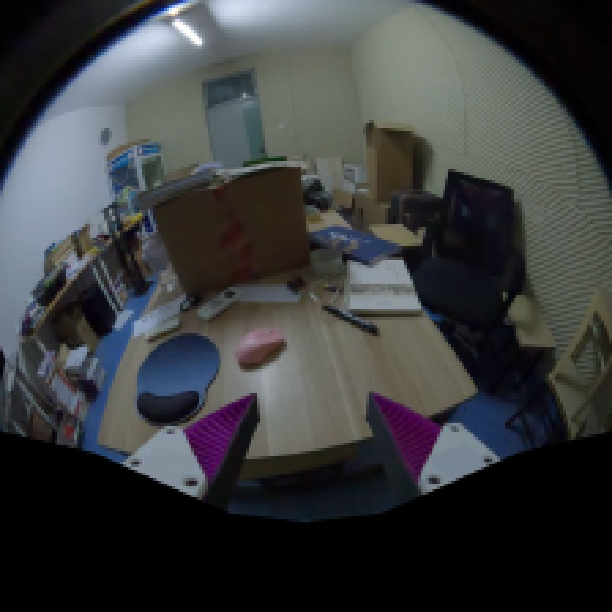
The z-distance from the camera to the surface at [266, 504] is seventy-five centimetres.
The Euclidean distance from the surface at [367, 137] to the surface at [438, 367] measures two hundred thirty-six centimetres.
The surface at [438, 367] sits thirty-nine centimetres from the camera.
